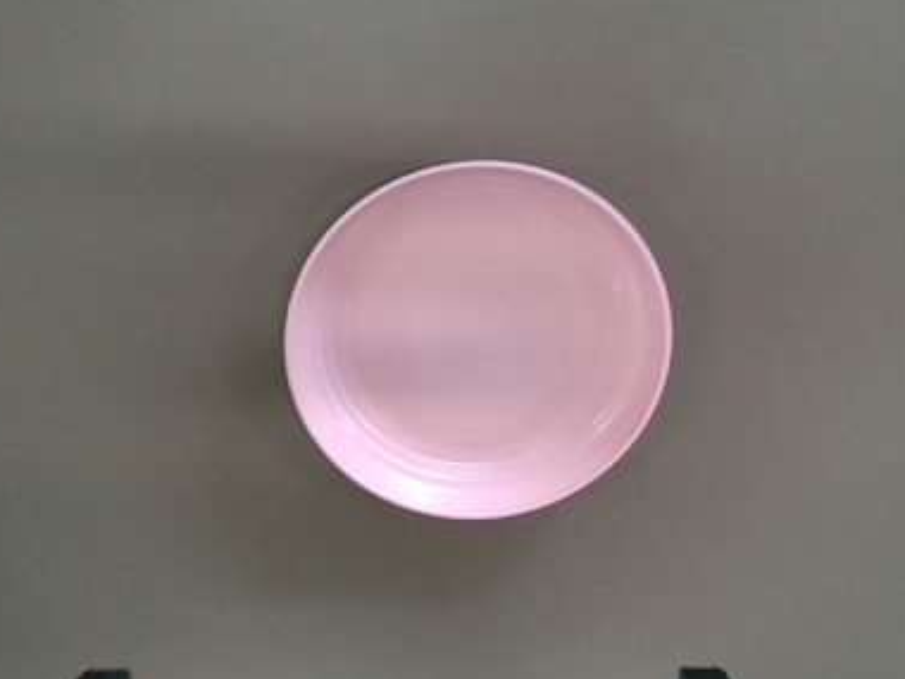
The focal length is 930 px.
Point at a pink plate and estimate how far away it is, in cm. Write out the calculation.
Pixel: (477, 339)
Edge pixels: (284, 339), (672, 339)
Size in the image = 672 - 284 = 388 px
Real size ≈ 20.0 cm
Distance from the camera = focal length * real size / size in the image = 930 * 20.0 / 388 = 47.9 cm
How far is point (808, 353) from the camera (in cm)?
51.3
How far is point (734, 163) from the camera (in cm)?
47.0
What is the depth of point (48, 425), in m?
0.497
